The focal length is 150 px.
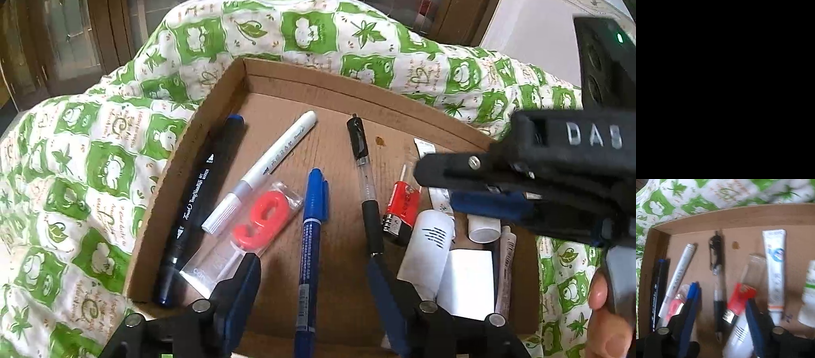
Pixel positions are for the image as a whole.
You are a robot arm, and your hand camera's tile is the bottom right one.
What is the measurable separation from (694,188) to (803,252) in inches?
5.25

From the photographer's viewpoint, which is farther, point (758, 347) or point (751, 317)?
point (751, 317)

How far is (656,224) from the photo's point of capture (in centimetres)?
20.7

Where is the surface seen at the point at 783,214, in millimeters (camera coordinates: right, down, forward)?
(63, -57, 142)

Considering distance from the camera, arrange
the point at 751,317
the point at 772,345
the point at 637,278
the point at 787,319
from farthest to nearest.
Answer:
the point at 637,278 → the point at 787,319 → the point at 751,317 → the point at 772,345

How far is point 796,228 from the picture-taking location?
0.152 meters

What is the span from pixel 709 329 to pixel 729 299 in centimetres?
4.9

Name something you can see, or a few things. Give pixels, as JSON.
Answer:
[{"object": "black clear-barrelled pen", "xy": [717, 274]}]

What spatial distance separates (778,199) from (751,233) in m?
0.056

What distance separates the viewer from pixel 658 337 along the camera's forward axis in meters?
0.070

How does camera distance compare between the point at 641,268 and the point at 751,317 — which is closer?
the point at 751,317

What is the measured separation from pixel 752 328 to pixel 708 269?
121 mm

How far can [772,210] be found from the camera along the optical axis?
141 mm

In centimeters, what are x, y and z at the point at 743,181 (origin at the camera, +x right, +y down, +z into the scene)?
(1.6, -7.6, 11.3)

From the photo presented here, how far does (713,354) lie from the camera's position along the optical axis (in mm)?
172

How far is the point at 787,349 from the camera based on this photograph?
0.198 feet

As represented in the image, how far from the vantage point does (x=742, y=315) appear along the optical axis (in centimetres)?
14.0

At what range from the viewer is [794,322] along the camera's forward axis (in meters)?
0.136
